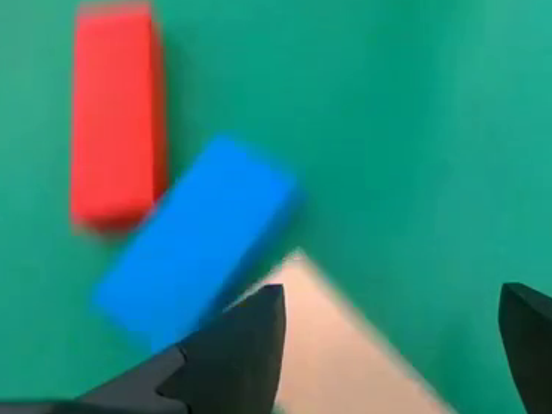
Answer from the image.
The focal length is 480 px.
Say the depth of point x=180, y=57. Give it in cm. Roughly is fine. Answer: 18 centimeters
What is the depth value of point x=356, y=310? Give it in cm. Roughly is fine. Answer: 14 centimeters
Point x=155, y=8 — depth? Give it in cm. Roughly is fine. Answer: 19 centimeters
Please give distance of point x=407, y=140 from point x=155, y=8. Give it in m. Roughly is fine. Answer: 0.11 meters
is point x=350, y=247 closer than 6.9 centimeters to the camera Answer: No
